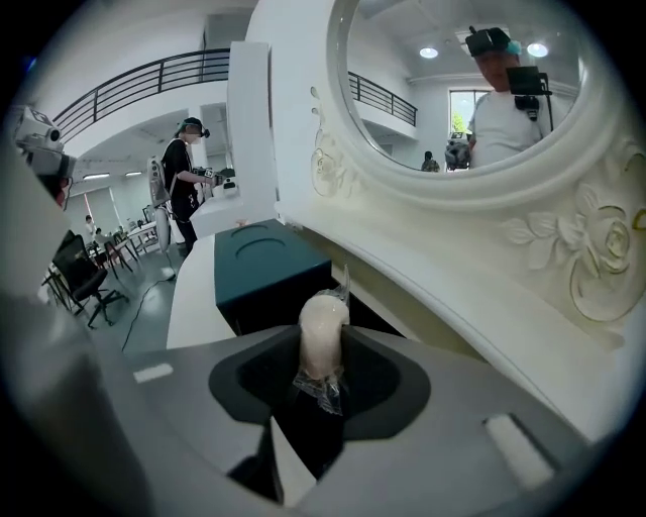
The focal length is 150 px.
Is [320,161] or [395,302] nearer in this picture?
[395,302]

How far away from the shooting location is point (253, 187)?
960 mm

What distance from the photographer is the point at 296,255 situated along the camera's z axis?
8.65 inches

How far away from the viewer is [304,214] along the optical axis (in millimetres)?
330

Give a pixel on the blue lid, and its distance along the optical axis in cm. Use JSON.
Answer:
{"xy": [268, 265], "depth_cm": 20.1}

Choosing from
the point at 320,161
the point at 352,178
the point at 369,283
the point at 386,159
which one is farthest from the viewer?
the point at 320,161

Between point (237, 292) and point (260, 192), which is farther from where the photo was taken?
point (260, 192)

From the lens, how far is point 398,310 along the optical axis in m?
0.152

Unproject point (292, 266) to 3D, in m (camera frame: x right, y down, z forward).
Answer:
(-0.040, 0.014, 0.198)

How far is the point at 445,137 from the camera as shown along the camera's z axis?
0.157 metres

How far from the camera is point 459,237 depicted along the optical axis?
0.157m

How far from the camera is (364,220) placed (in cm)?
27.0

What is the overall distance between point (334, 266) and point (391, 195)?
0.151 metres

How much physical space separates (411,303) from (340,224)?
17.3 cm

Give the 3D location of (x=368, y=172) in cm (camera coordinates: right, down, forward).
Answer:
(8.4, -15.2, 25.0)

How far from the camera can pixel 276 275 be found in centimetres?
18.2

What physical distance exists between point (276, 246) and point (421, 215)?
23.2 cm

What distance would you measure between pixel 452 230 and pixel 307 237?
24.8cm
